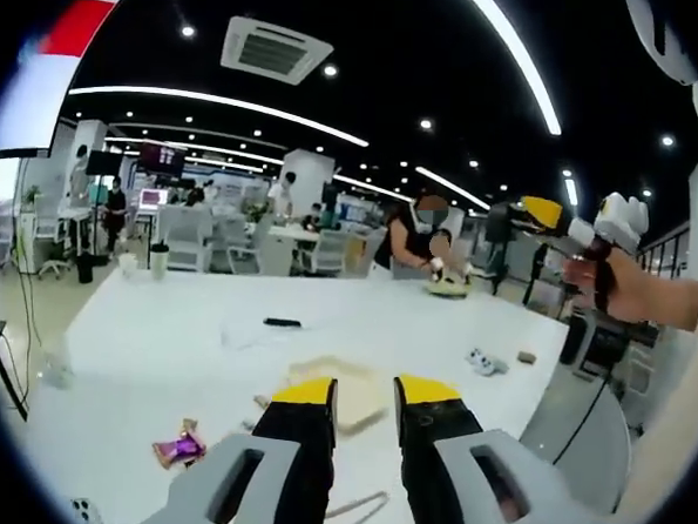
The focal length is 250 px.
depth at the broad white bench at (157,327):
19.8 in
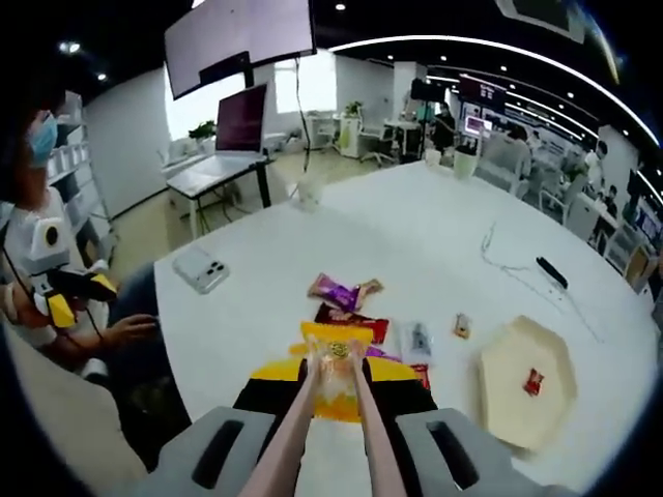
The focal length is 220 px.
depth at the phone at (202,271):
13.9 in
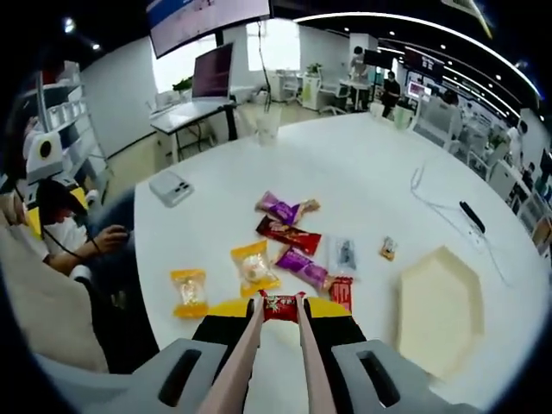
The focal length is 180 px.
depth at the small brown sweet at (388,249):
9.7 in
